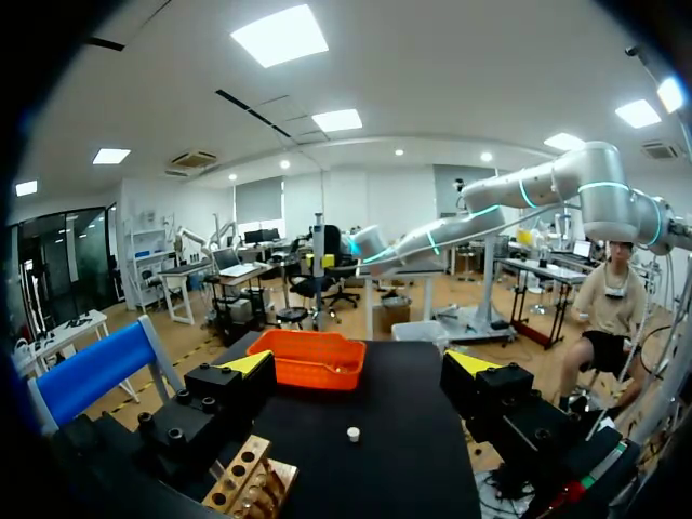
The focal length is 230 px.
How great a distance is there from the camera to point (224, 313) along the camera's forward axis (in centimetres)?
222.6

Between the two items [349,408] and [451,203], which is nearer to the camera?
[349,408]

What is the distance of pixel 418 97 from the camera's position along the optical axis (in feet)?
6.631

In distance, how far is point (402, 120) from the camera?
2700mm

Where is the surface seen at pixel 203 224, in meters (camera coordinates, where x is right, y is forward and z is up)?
(-3.774, 4.669, 1.132)

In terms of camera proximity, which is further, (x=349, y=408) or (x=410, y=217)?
(x=410, y=217)

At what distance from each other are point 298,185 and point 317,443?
5689 millimetres

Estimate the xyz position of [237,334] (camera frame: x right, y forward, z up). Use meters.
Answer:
(-1.326, 2.232, -0.715)

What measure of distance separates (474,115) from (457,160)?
216.2 centimetres

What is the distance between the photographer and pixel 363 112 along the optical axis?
2.492 metres

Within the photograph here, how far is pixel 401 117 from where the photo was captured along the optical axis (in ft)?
8.536

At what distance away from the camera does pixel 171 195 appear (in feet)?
11.665

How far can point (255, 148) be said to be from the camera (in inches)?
130.84

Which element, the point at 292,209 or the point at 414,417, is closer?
the point at 414,417

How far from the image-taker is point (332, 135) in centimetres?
325.7

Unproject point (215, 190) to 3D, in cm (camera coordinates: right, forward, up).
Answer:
(-374.8, 499.6, 211.0)

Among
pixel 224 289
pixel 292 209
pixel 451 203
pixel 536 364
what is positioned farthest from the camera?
pixel 292 209

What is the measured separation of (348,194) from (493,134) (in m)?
3.389

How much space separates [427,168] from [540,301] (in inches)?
148.18

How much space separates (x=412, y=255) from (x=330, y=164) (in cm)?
480.8

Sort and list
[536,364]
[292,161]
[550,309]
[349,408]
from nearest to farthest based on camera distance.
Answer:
[349,408]
[536,364]
[550,309]
[292,161]

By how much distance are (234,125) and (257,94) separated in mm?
845

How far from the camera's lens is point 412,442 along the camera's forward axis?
33.2cm
